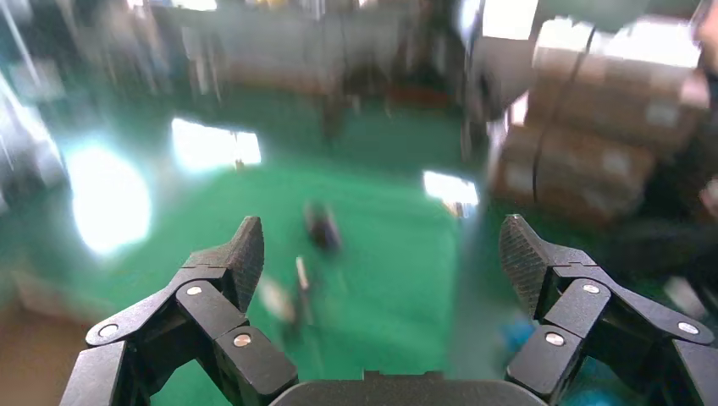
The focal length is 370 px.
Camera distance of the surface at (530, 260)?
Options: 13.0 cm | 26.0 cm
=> 13.0 cm
